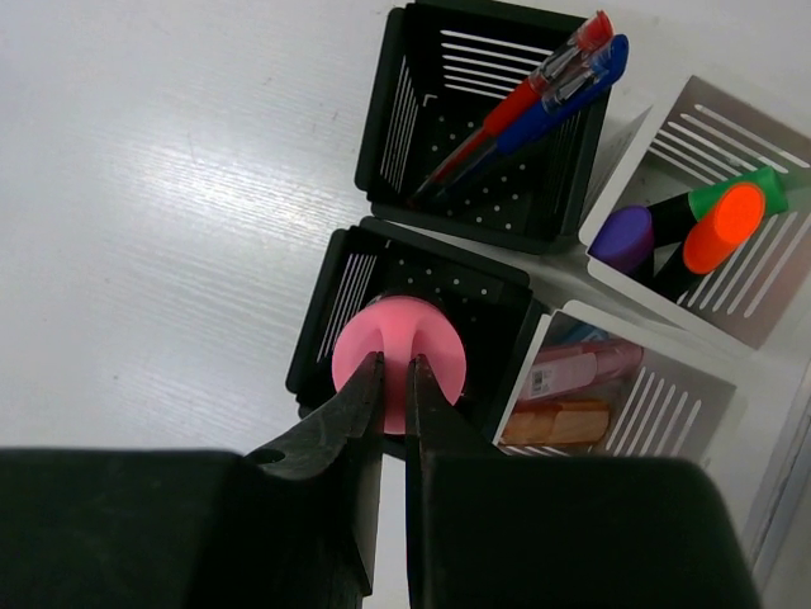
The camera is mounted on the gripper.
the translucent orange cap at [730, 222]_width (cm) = 1.6
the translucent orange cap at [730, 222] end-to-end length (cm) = 3.9
